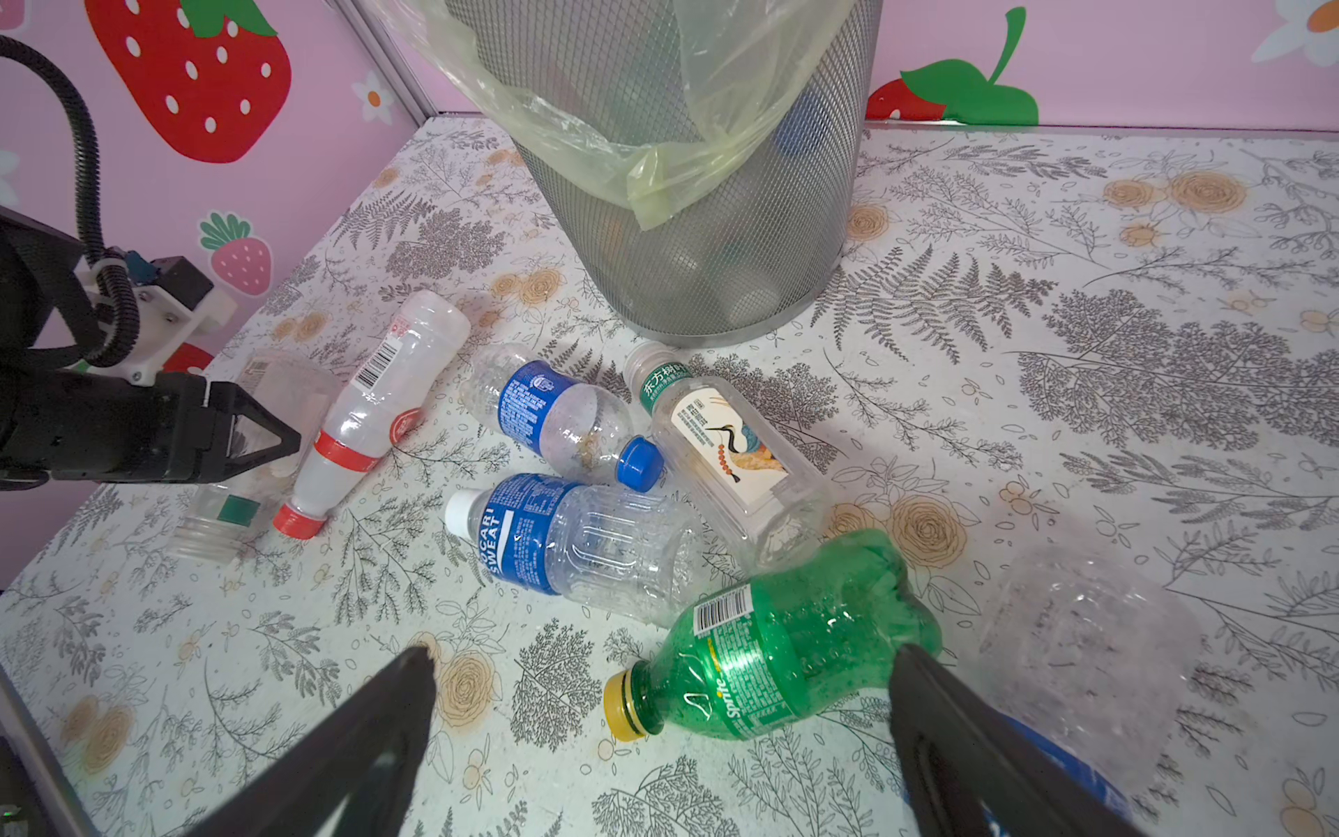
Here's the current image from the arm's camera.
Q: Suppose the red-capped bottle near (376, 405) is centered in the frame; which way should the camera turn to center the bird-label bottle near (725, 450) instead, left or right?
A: Right
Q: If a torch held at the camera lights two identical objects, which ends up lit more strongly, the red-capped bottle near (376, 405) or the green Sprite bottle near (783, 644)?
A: The green Sprite bottle
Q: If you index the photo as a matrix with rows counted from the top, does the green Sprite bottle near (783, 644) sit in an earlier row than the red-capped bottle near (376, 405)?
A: No
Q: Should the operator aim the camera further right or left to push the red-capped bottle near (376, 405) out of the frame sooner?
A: Right
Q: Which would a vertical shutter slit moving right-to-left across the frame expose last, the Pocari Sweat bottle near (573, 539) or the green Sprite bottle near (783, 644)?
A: The Pocari Sweat bottle
